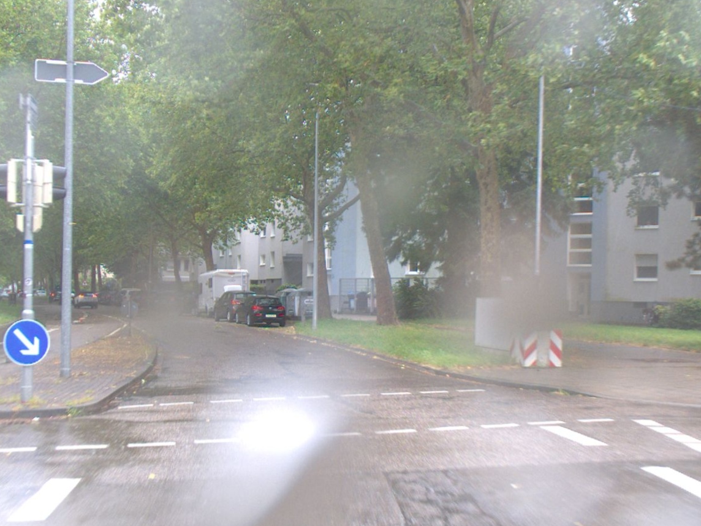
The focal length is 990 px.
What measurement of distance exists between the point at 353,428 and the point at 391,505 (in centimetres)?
446

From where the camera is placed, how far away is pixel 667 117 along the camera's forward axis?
973 inches

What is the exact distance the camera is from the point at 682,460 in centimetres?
903

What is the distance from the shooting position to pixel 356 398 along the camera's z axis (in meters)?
14.8

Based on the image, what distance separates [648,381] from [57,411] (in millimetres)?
9665

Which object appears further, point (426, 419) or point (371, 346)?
point (371, 346)

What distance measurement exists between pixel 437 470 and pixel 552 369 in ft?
38.3

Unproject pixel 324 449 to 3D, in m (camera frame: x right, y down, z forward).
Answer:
(-0.26, 1.79, 9.91)

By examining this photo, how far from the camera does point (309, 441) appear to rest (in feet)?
34.1

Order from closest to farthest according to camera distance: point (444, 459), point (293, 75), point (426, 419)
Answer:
1. point (444, 459)
2. point (426, 419)
3. point (293, 75)

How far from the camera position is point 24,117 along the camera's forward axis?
56928 mm

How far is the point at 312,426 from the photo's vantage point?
1144cm

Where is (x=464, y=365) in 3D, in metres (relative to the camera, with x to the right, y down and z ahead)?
(2.25, 1.92, 19.50)

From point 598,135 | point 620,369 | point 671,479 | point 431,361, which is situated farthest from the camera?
point 598,135

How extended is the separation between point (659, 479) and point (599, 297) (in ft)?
158

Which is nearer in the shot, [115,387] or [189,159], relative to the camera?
[115,387]

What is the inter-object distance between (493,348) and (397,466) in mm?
13253

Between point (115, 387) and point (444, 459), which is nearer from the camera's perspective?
point (444, 459)

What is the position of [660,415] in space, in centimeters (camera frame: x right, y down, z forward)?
(400, 188, 1271)

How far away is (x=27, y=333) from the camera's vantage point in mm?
13494

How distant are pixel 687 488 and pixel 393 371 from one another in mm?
11729

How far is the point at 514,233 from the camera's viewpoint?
4724 centimetres

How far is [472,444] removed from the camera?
10.2 meters
